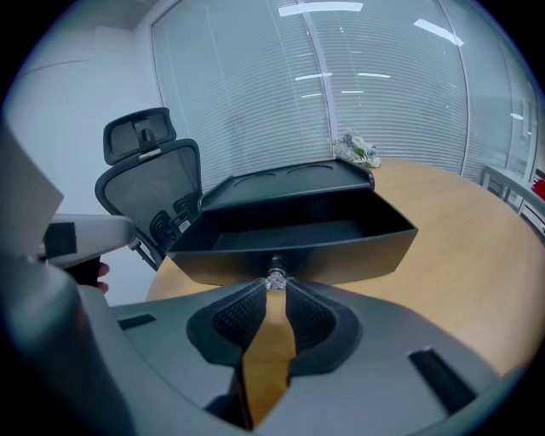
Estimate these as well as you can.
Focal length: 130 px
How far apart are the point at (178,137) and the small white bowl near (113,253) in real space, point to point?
no small white bowl in view
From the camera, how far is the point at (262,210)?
0.165 m
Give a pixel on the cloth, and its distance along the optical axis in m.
cloth not found
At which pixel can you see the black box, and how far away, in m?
(285,183), 0.181 m
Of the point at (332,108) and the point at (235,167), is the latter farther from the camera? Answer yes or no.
yes
